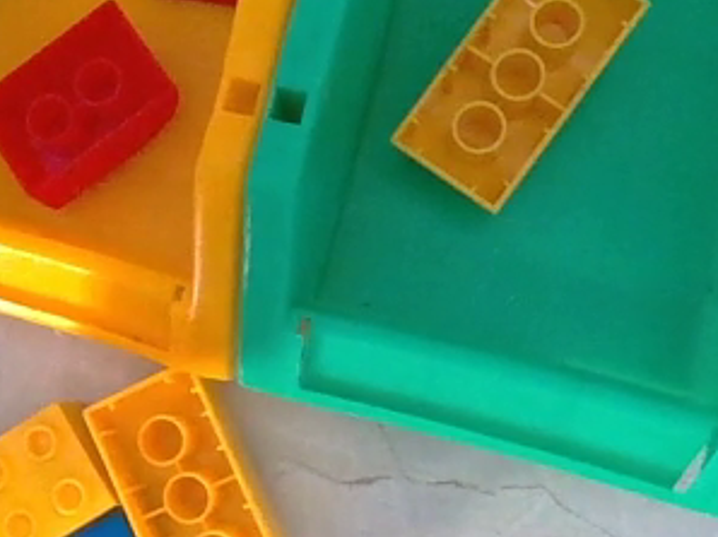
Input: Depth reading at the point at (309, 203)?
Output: Around 20.1 cm
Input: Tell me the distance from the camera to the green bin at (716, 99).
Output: Around 25.8 cm
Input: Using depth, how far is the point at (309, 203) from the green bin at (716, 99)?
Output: Around 12.2 cm
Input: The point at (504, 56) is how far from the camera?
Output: Around 24.0 cm
